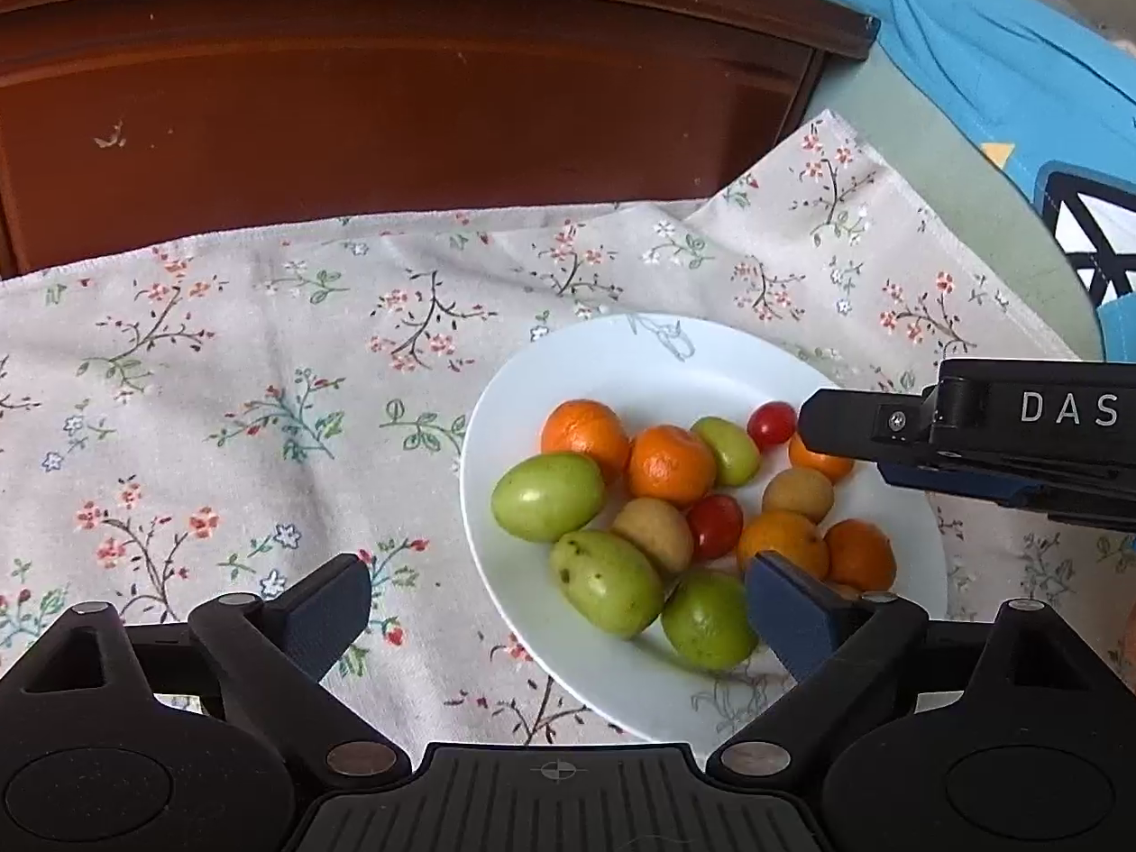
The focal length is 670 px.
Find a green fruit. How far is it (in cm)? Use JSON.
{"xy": [606, 576], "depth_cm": 19.3}
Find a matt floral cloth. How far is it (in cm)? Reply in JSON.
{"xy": [160, 430], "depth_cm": 22.0}
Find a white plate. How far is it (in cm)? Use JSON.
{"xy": [661, 369], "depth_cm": 29.8}
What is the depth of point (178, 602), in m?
0.181
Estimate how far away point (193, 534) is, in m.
0.198
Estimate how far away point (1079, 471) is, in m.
0.104
